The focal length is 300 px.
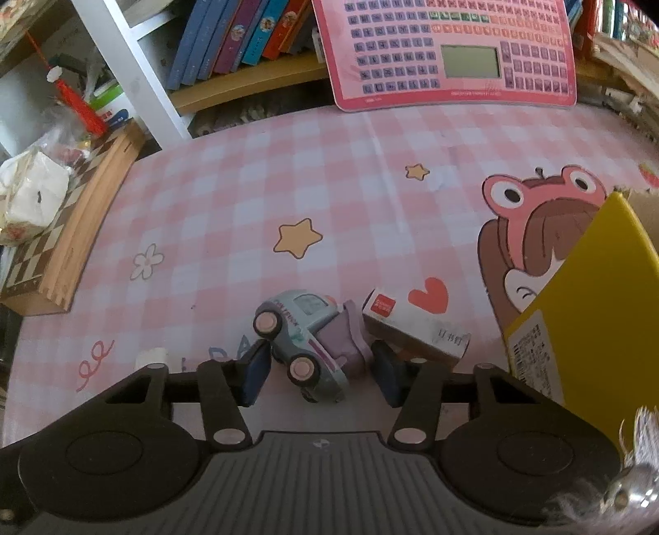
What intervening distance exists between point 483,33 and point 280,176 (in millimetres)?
278

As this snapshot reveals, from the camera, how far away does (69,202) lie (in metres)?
0.27

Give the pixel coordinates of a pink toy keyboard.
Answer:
(449,54)

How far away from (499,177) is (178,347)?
28.1 cm

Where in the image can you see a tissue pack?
(29,198)

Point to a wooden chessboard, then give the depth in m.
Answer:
[62,231], 0.240 m

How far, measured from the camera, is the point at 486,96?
26.3 cm

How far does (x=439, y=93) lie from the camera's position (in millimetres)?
270

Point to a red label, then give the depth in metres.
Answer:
(383, 304), 0.150 metres

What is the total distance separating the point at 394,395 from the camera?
9.8cm

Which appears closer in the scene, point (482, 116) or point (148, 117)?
point (482, 116)

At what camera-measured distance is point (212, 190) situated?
27.5 cm

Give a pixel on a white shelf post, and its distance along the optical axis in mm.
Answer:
(136, 70), 250 mm

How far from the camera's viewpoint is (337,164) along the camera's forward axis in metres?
0.26

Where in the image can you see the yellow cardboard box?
(597, 309)

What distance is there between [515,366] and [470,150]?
191mm

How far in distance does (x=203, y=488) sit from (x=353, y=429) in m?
0.13

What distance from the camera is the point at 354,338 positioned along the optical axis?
131 millimetres

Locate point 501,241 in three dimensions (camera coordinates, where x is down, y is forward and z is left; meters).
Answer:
(-0.023, 0.185, -0.127)

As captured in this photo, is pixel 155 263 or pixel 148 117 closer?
pixel 155 263

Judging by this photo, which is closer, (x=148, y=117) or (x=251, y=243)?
(x=251, y=243)

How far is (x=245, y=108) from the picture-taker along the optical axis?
366 millimetres

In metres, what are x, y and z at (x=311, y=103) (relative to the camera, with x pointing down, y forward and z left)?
(-0.214, 0.345, 0.009)
